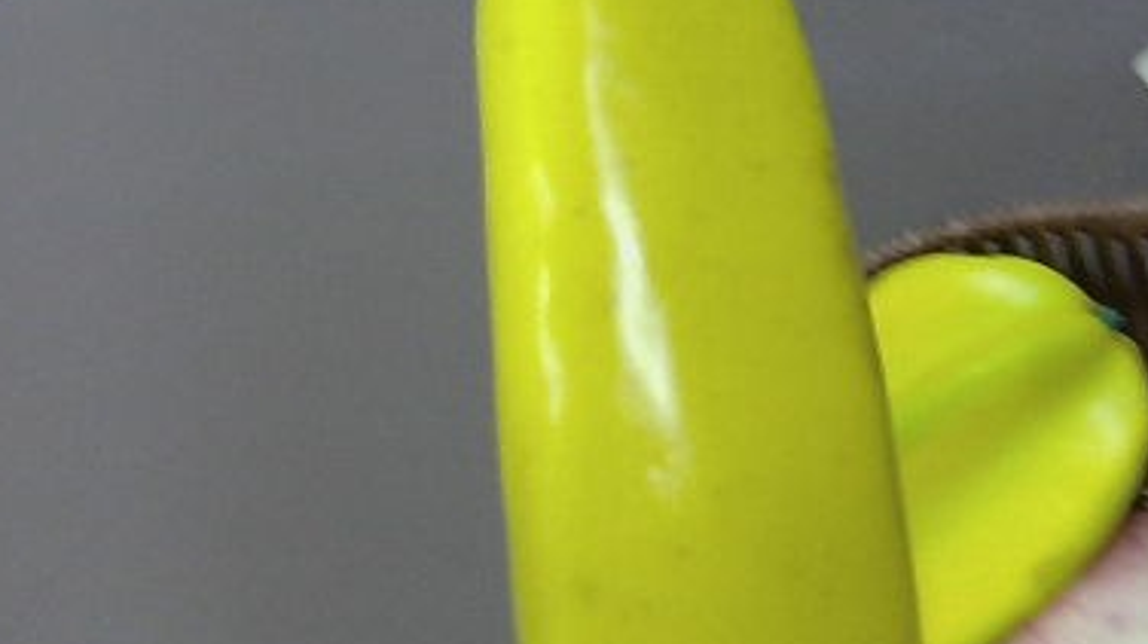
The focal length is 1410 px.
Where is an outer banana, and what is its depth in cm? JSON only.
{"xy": [709, 572], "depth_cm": 12.0}
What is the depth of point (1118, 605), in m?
0.265
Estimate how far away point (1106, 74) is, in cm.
33.9
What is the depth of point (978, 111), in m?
0.349
